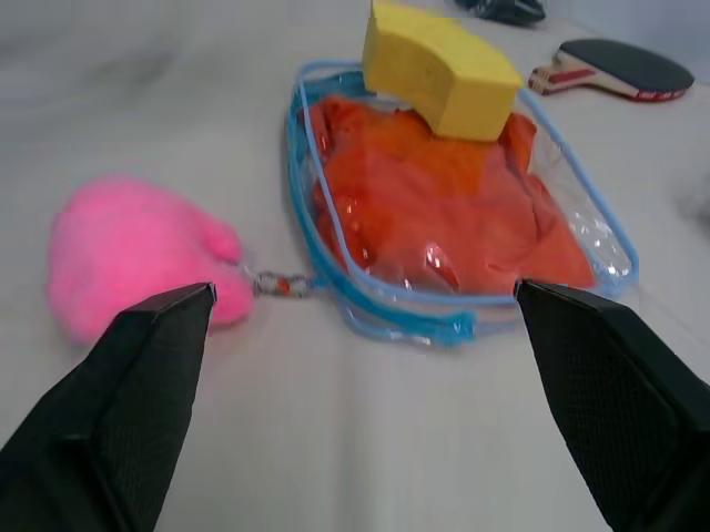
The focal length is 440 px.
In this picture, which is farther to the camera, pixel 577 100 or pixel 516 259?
pixel 577 100

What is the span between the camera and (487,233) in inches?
10.15

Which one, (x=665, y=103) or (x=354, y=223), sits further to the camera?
(x=665, y=103)

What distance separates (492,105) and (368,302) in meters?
0.170

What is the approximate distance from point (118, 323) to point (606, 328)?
80 mm

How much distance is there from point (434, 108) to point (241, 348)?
8.15 inches

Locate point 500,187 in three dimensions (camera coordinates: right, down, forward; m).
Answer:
(0.101, -0.052, 0.288)

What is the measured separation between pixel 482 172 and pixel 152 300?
0.842ft

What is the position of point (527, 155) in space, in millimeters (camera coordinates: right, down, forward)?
(130, -80, 314)

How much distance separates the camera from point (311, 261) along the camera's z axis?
25.2cm

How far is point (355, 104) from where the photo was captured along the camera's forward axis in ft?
1.093

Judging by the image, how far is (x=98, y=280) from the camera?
0.177 m

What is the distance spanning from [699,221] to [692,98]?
0.839 ft

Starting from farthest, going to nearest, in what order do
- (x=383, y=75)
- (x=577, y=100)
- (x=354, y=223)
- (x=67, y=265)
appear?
1. (x=577, y=100)
2. (x=383, y=75)
3. (x=354, y=223)
4. (x=67, y=265)

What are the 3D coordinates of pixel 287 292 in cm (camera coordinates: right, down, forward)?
(-3.3, 1.4, 24.1)

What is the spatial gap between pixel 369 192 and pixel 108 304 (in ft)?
0.493

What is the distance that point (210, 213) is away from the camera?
283 millimetres

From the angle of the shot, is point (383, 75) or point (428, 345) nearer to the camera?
point (428, 345)

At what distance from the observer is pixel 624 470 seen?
0.065m

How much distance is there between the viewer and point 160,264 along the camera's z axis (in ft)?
0.619

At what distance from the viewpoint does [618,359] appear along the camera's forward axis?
6.6 cm

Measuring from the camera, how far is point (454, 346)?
0.233 m

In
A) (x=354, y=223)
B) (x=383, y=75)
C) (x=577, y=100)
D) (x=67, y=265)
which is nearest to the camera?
(x=67, y=265)
